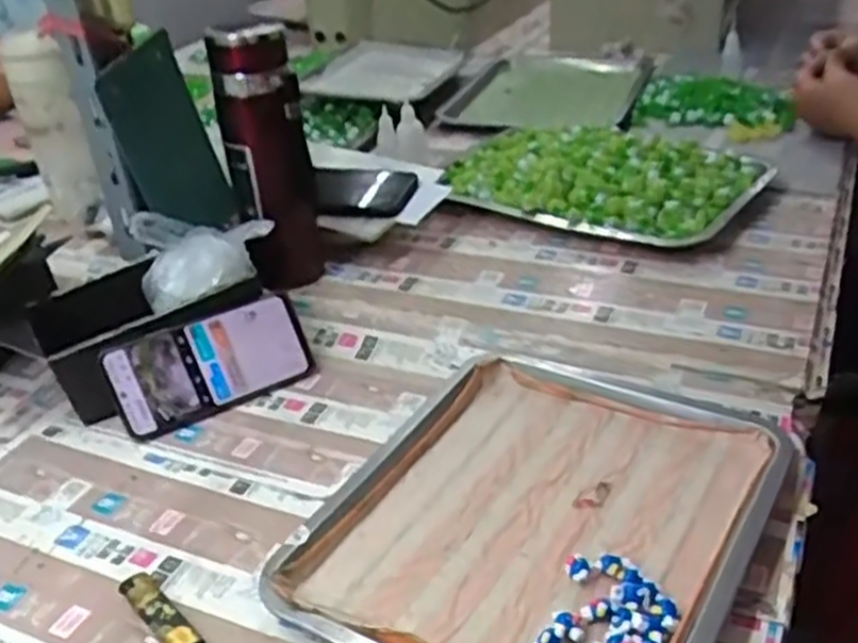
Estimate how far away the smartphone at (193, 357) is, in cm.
71.2
